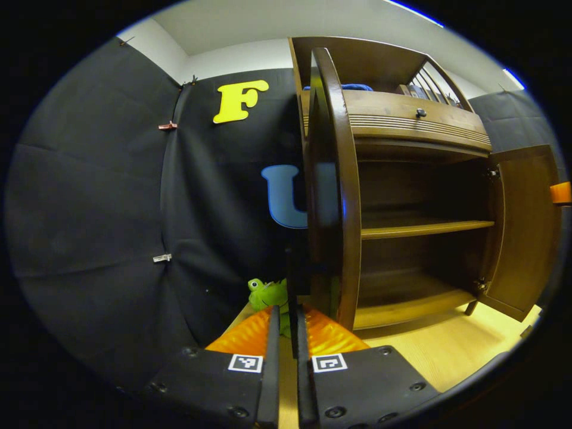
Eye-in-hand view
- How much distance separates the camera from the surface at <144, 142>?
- 624 millimetres
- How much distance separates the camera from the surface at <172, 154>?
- 803 millimetres
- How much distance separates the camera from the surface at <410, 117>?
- 333 millimetres
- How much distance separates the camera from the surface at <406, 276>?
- 677 millimetres
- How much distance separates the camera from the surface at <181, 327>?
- 753 millimetres
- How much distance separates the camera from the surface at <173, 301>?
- 757 millimetres
